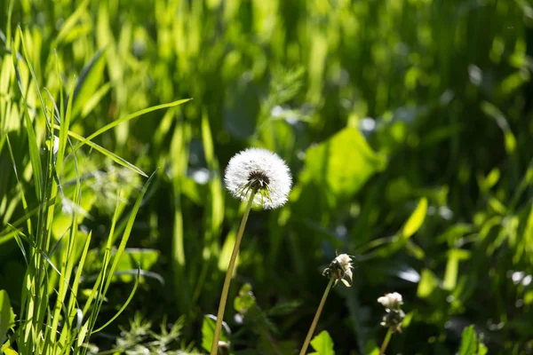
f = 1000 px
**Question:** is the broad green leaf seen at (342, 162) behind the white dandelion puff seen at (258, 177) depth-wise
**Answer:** yes

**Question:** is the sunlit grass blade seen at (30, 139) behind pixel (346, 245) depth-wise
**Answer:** no

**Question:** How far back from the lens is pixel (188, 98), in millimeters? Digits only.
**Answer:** 977

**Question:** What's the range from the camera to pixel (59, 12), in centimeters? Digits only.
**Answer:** 98.8

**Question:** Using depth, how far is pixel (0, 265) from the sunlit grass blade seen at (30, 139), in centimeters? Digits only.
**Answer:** 16.2

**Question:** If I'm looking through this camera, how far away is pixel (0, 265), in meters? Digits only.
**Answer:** 0.712

